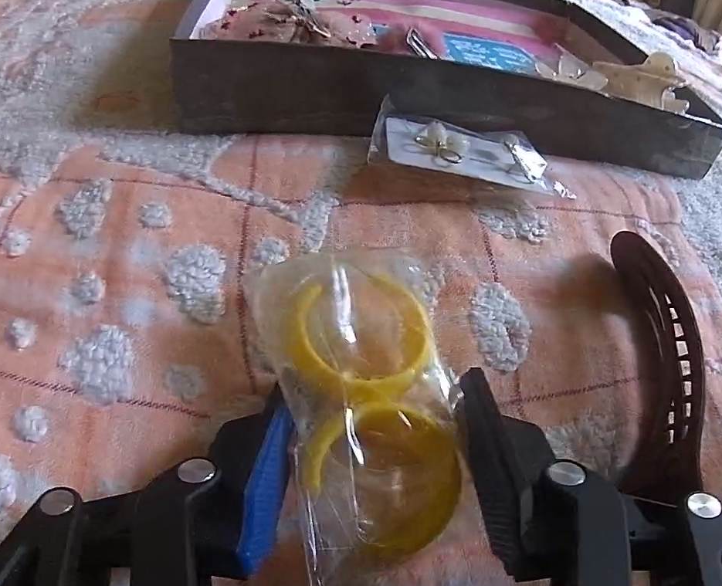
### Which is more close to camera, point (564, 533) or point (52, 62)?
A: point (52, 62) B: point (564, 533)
B: point (564, 533)

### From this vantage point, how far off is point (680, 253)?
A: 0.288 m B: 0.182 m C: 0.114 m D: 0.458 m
B: 0.182 m

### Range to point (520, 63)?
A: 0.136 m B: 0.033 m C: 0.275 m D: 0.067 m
C: 0.275 m

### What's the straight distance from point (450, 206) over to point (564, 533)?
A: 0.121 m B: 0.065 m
A: 0.121 m

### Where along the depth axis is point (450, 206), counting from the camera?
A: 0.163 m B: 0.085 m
A: 0.163 m

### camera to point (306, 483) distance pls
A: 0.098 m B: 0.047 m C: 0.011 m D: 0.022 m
A: 0.098 m

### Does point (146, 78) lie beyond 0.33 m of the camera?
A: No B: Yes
A: No

